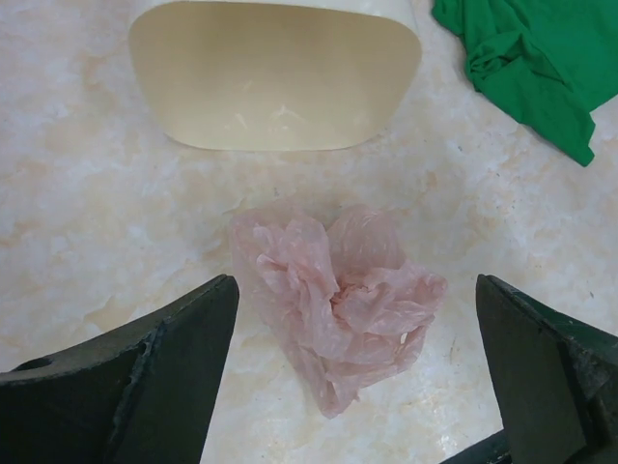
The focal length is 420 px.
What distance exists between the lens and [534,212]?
18.71 inches

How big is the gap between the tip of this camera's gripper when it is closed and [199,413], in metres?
0.063

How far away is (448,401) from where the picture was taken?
41.4 centimetres

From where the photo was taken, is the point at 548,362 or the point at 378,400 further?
the point at 378,400

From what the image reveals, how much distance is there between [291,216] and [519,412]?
342mm

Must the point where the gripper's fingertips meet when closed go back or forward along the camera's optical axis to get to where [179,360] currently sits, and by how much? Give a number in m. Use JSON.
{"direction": "back", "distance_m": 0.042}

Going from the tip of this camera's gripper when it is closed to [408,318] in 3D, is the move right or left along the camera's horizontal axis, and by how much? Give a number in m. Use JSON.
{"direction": "right", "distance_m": 0.059}

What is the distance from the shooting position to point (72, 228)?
0.404 m

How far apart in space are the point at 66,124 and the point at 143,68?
6.08 inches

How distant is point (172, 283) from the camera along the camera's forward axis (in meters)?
0.405

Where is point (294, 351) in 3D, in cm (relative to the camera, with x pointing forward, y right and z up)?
(39.8, -1.2, -11.3)

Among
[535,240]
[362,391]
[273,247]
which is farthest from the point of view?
[535,240]

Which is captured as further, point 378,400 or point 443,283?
point 378,400

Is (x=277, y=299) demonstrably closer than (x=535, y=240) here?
Yes

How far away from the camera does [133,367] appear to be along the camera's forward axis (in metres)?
0.086

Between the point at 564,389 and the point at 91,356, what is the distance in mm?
94

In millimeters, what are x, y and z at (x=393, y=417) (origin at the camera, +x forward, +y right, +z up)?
(404, 84, -183)

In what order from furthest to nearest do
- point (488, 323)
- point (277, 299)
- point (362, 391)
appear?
point (362, 391)
point (277, 299)
point (488, 323)

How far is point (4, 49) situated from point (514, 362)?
0.519m

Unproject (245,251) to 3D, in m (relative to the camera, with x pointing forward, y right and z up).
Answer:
(0.338, -0.049, -0.016)

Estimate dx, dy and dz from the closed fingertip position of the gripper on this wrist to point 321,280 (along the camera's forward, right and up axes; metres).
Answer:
(0.159, -0.007, -0.016)

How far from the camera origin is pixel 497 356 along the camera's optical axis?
120mm

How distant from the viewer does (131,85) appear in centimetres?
44.3

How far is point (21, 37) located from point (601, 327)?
0.693 meters

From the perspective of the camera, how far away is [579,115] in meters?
0.485

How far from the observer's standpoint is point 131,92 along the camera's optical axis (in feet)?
1.446

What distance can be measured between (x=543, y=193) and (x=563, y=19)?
0.814ft
